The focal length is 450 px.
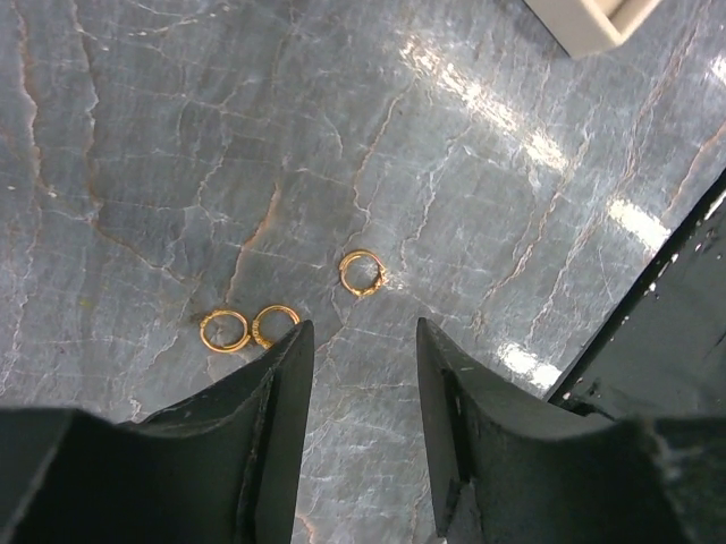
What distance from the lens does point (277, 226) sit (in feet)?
0.646

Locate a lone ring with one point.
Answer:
[363,272]

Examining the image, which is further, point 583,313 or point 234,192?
point 583,313

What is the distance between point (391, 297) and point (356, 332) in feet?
0.081

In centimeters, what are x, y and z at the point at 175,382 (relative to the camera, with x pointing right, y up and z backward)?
(-9.3, -5.2, -21.1)

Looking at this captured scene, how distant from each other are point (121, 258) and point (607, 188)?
22.8 cm

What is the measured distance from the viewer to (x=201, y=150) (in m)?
0.182

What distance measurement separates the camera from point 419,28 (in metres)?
0.182

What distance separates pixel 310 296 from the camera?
0.209 m

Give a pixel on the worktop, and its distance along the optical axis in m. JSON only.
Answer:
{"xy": [136, 136], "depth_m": 0.177}

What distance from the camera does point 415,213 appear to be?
20.6cm

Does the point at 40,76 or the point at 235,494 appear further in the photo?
the point at 40,76

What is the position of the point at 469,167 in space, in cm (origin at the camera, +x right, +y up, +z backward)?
(4.5, 4.9, -20.3)

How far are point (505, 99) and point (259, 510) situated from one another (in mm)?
187

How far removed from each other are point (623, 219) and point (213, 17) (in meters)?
0.209

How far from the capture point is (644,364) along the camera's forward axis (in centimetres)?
25.3

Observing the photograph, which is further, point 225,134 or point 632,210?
point 632,210

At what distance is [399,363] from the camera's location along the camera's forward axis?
229 mm

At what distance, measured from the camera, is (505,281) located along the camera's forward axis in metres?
0.224
